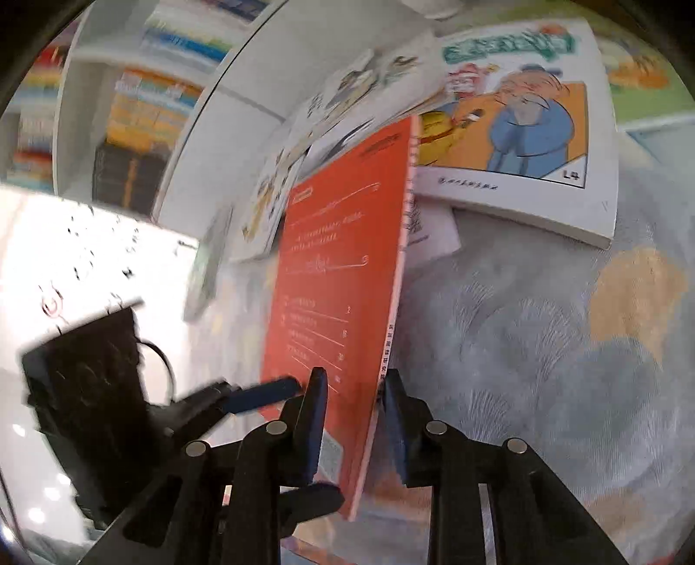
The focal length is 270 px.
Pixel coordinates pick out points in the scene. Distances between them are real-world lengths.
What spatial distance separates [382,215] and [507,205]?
0.060m

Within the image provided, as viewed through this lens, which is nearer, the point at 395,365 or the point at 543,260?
the point at 543,260

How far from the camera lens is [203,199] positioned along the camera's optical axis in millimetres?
585

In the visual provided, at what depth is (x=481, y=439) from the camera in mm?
95

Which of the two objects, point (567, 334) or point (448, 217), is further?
point (448, 217)

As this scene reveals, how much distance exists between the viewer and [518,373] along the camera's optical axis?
0.092 meters

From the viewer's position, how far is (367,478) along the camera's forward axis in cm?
13.0

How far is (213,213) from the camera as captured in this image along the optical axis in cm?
64.2

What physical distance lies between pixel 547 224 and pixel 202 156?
2.054ft

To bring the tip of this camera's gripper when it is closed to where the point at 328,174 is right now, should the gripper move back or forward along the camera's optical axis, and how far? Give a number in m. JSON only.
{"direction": "forward", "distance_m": 0.054}

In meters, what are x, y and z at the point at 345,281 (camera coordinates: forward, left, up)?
(0.143, 0.002, 0.012)

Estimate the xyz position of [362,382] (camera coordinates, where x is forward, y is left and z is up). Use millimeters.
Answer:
(120, -6, -36)

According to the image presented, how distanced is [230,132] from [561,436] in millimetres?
622

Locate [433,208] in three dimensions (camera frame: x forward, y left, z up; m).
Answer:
(0.135, -0.046, 0.052)

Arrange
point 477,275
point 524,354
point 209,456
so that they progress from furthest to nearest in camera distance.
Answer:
1. point 477,275
2. point 524,354
3. point 209,456

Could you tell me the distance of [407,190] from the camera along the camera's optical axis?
0.110m

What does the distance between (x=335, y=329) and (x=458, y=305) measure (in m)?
0.065

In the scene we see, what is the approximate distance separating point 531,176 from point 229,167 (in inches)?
23.68

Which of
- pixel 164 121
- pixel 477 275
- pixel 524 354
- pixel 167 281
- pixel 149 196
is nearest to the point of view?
pixel 524 354

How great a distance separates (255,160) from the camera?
1.555 ft

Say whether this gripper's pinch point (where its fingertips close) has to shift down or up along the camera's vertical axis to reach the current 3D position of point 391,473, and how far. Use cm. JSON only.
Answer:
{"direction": "down", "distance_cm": 5.2}

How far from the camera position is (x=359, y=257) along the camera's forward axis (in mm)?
135

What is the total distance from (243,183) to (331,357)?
472mm

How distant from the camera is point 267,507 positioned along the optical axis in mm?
51

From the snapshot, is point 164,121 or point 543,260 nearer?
point 543,260

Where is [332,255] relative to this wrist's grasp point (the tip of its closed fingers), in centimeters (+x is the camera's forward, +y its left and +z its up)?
(3.0, 1.1, 6.6)

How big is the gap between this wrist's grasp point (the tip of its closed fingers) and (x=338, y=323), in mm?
31
